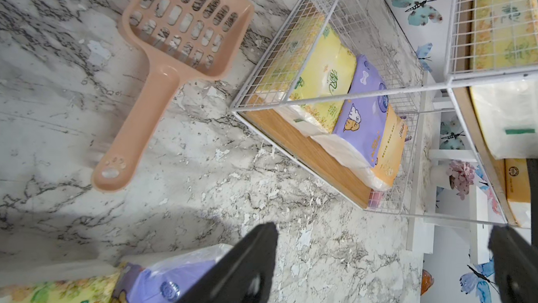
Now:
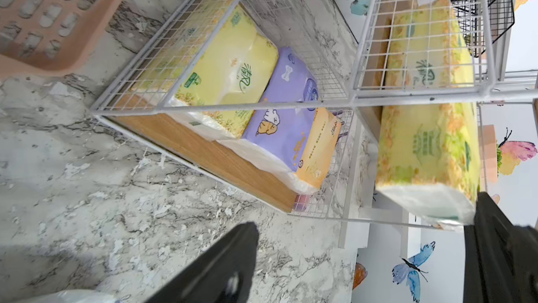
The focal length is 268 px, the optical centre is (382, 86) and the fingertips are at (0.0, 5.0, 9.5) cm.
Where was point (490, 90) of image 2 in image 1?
out of view
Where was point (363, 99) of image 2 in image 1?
[459, 80]
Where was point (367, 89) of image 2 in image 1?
[461, 73]
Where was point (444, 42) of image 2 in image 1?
[528, 28]
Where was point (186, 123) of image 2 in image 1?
[291, 120]
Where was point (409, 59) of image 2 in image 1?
[496, 46]
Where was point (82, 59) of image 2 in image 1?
[227, 68]
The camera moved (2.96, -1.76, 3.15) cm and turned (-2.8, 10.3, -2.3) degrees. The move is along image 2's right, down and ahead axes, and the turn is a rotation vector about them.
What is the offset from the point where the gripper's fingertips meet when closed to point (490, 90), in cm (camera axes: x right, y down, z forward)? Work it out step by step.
In image 1: out of view, so can't triangulate
Depth ≈ 13.2 cm
Right of the camera = (x - centre x) * depth / focal length = (490 - 382) * 13.2 / 268 = 5.3 cm
Down from the camera = (y - centre y) * depth / focal length = (90 - 86) * 13.2 / 268 = 0.2 cm
From the fingertips = (right, down, depth) - fingertips = (5.3, 0.2, 13.2) - (0.0, 5.0, 9.5) = (5.3, -4.8, 3.7) cm
Between the fingers? no
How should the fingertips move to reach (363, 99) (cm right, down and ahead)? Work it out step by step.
In image 1: (459, 80)
Lens distortion: small
Without the rotation = (459, 80) rotated by (2.8, -10.3, 2.3) degrees = (409, 69)
Shift in x = 409 - 363 = 46 px
Pixels from centre = 409 - 382 = 27 px
Depth = (focal length * move right - pixels from centre * move ahead) / shift = (268 * 2.96 - 27 * 3.15) / 46 = (793.28 - 85.05) / 46 = 708.23 / 46 = 15.4 cm
Right of the camera = (x - centre x) * depth / focal length = (363 - 382) * 15.4 / 268 = -1.1 cm
Down from the camera = (y - centre y) * depth / focal length = (99 - 86) * 15.4 / 268 = 0.7 cm
From the fingertips = (right, down, depth) - fingertips = (-1.1, 0.7, 15.4) - (0.0, 5.0, 9.5) = (-1.1, -4.3, 5.9) cm
Between the fingers? no
